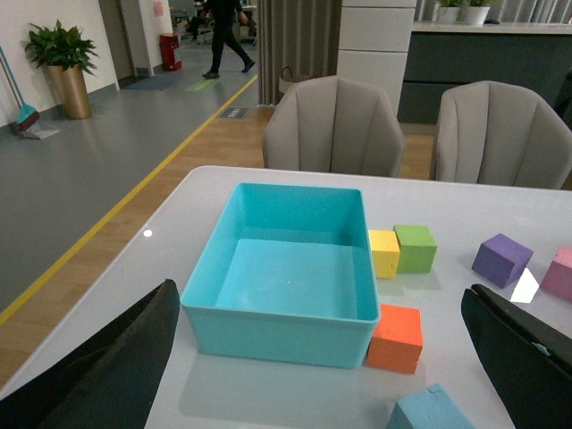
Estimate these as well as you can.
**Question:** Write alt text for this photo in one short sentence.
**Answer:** An empty turquoise bin sits on a white table with colourful blocks around it, in a room with grey chairs.

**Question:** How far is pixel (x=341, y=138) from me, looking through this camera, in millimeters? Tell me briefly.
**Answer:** 1078 mm or so.

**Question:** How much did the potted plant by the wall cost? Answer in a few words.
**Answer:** Can't tell from the photo.

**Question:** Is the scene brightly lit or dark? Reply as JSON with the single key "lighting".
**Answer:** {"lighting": "brightly lit"}

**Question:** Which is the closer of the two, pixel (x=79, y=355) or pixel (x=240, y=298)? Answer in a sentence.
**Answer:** The nearer one is pixel (x=79, y=355).

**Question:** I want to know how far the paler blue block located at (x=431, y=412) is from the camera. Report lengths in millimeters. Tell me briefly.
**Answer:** Looks like 358 mm.

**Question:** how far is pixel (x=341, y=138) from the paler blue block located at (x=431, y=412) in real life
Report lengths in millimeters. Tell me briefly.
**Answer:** Straight line: 844 mm.

